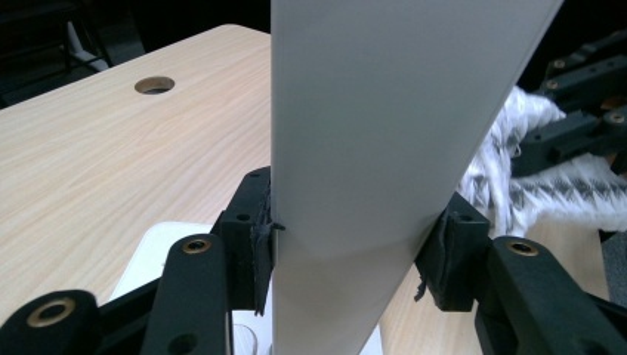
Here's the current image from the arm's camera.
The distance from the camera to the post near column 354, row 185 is 0.070 m.
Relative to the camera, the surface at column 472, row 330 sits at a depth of 0.218 m.
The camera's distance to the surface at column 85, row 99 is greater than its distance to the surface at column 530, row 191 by 0.233 m.
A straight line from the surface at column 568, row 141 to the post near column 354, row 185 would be 0.129 m long.
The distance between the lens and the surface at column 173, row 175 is 0.303 m.
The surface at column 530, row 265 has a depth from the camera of 0.062 m.
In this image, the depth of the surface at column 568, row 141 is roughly 0.142 m.
